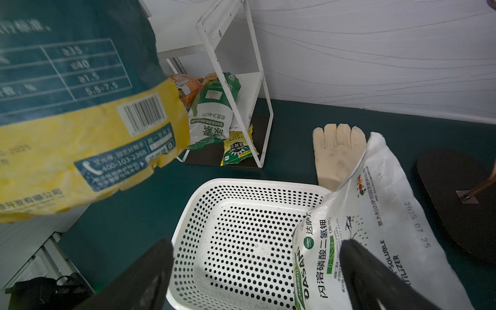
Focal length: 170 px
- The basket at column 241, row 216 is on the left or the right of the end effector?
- left
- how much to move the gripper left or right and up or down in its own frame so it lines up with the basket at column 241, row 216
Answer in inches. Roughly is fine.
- left by 1 in; down by 10 in
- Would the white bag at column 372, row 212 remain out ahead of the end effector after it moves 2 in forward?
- yep
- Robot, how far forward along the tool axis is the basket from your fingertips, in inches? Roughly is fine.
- 11 in
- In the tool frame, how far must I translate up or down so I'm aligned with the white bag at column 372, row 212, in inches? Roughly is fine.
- down by 2 in
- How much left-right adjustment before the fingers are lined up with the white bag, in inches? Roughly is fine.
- right by 5 in
